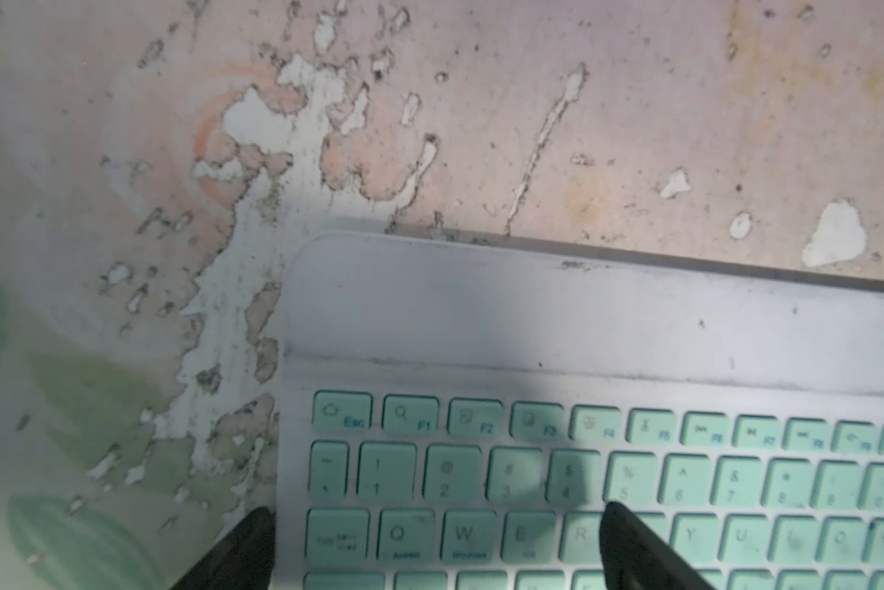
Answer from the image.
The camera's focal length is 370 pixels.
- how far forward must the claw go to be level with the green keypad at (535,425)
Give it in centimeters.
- Roughly 0.7 centimeters
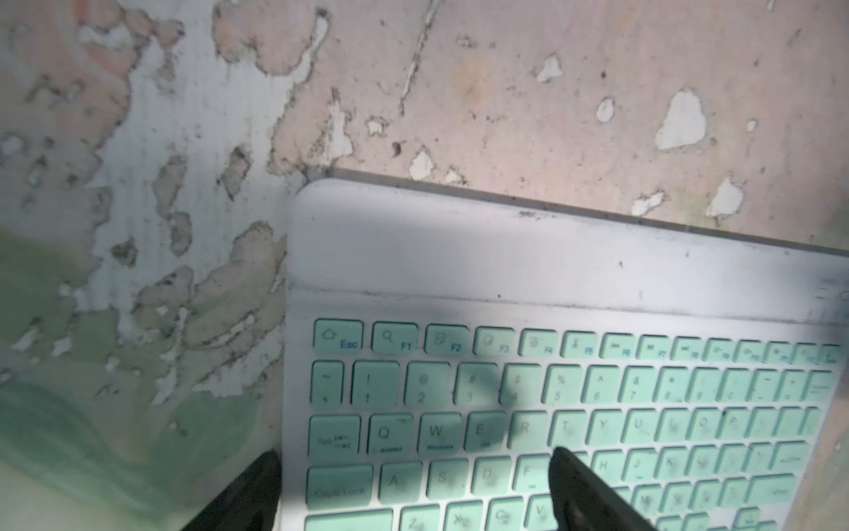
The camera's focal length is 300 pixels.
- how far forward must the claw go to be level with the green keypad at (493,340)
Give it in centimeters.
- Roughly 1.8 centimeters
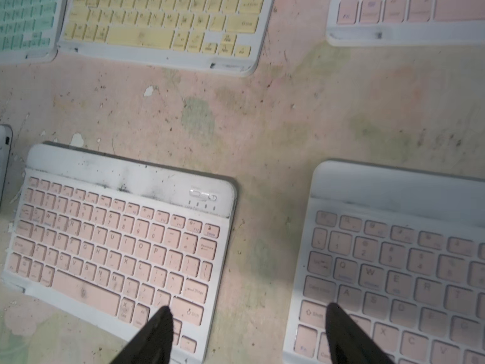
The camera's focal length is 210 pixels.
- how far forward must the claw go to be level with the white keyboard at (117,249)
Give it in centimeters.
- Roughly 9.9 centimeters
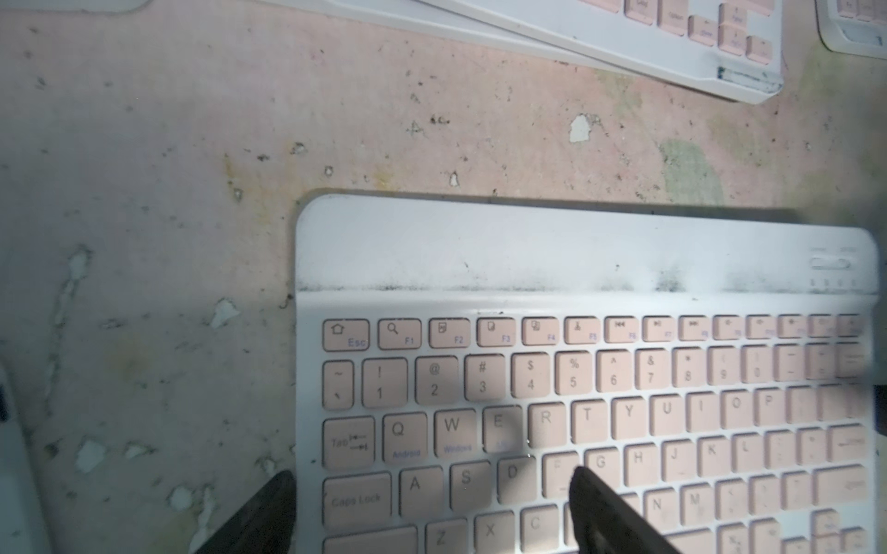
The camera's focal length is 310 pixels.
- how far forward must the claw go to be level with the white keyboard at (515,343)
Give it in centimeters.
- Roughly 2.1 centimeters
